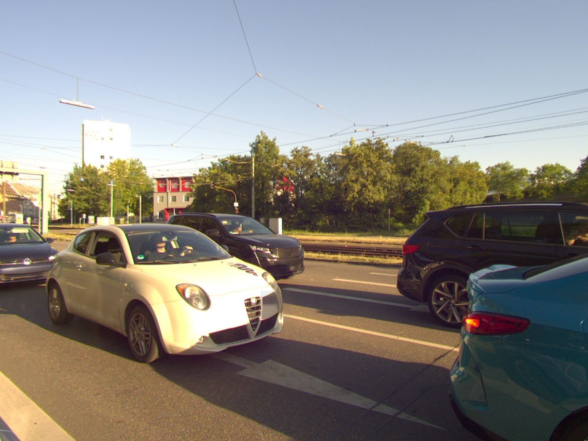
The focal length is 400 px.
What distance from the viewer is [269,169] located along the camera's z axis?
62418mm

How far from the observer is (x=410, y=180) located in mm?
46483

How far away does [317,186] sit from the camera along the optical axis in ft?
186

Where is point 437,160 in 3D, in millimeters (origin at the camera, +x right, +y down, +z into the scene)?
(17761, -7212, 48975)

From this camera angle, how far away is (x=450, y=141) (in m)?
20.8

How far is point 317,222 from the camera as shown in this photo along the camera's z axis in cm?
5041

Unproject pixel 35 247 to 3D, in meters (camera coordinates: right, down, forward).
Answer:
(-5.98, 0.60, 9.36)

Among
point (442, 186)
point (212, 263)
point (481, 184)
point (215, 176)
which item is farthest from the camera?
point (215, 176)

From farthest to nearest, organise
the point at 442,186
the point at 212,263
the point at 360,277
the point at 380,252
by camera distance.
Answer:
1. the point at 442,186
2. the point at 380,252
3. the point at 360,277
4. the point at 212,263

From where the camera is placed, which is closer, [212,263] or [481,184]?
[212,263]

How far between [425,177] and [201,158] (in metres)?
29.5

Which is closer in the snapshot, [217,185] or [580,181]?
[217,185]

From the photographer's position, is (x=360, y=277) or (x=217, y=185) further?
(x=217, y=185)

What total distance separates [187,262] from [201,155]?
894 inches

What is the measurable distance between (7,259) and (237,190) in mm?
59343

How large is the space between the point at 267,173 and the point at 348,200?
2085 cm

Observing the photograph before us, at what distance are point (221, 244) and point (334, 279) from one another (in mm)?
5044

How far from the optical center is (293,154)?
5739cm

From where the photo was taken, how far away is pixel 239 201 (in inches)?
2581

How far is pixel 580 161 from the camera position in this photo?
246 ft

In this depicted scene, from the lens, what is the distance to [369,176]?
4834 centimetres

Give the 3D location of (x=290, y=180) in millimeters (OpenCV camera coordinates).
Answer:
(-414, -5522, 56432)

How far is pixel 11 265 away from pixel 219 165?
2415 inches
